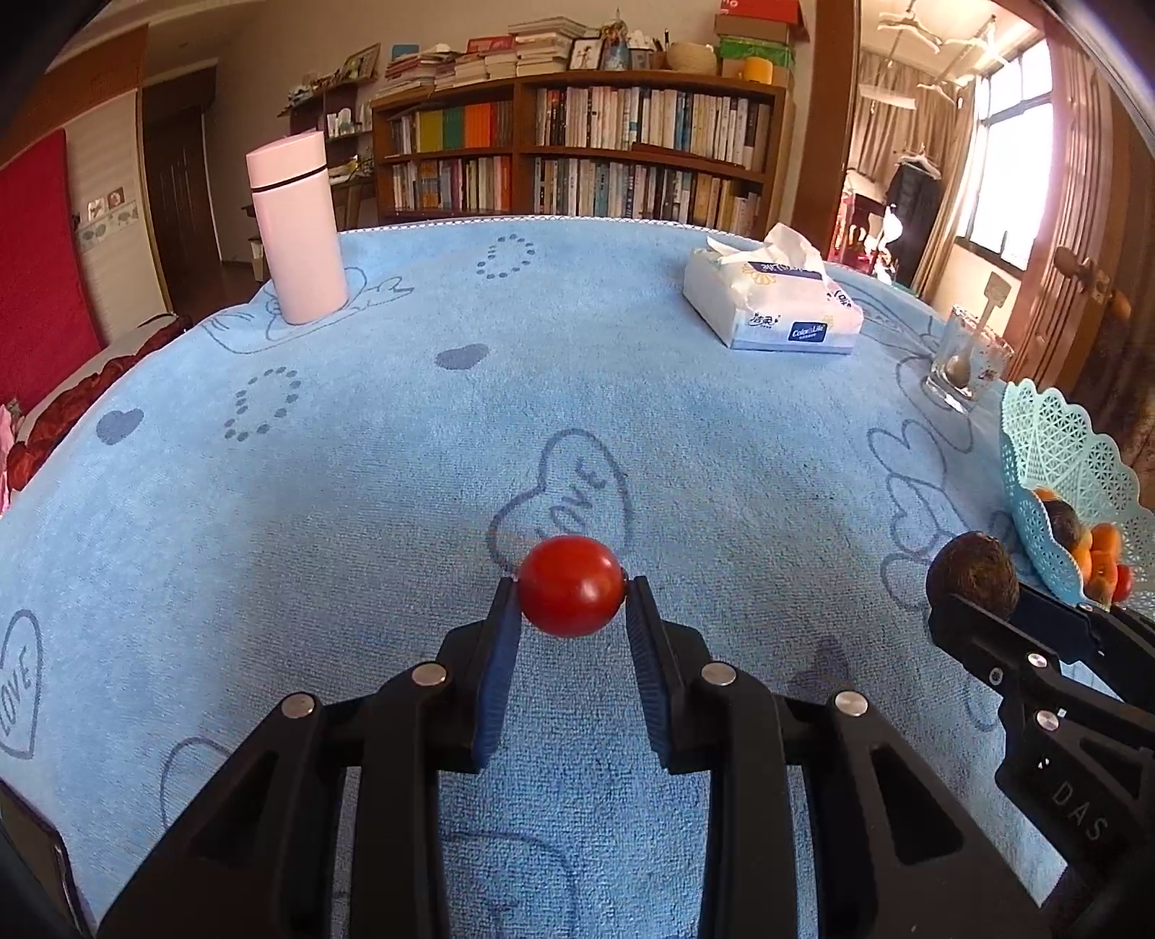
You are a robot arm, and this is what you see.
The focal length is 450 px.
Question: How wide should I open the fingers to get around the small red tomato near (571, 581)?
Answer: 28 millimetres

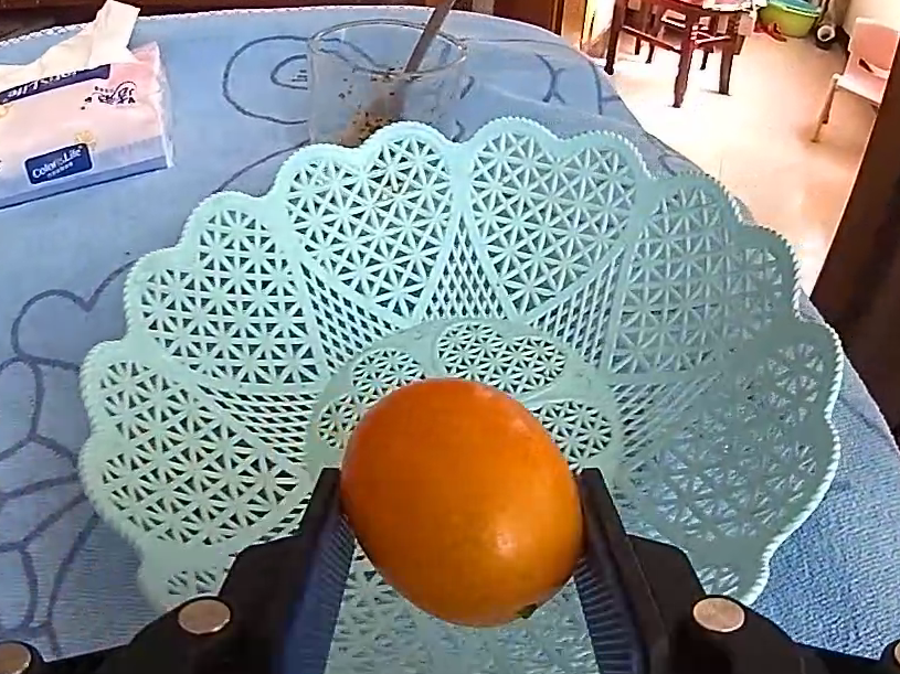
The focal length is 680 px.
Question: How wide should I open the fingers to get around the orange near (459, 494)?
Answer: 35 millimetres

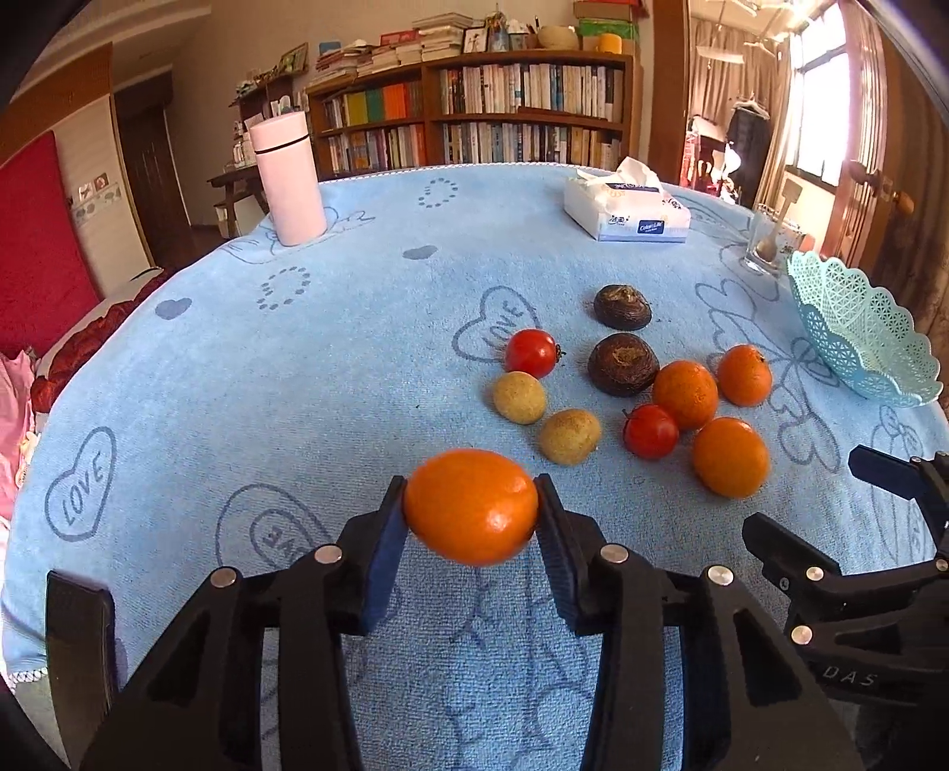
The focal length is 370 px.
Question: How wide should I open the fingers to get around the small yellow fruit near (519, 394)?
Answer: 26 millimetres

